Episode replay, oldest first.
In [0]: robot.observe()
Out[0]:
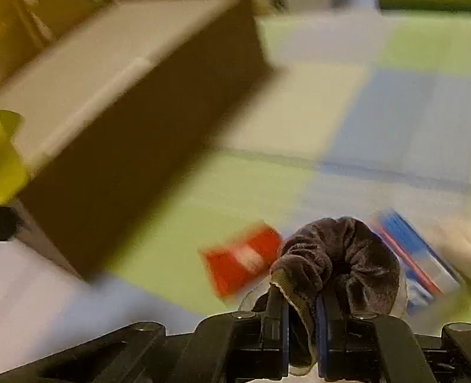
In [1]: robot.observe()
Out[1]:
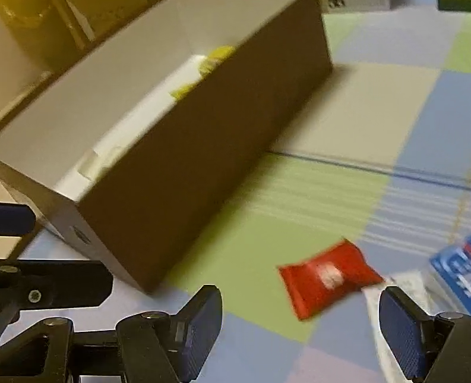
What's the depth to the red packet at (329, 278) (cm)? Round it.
31 cm
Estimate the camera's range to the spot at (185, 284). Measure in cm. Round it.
37 cm
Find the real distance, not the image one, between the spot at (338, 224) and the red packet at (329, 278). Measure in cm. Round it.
7 cm
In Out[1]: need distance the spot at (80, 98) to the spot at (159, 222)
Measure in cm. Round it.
26 cm
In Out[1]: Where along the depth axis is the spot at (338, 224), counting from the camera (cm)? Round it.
36 cm
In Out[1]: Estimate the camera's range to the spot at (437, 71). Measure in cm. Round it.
46 cm
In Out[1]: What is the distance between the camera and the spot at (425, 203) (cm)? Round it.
35 cm
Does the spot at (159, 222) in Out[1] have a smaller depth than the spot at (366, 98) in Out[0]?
yes
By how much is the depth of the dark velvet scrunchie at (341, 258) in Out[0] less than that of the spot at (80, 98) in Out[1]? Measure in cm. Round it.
40 cm
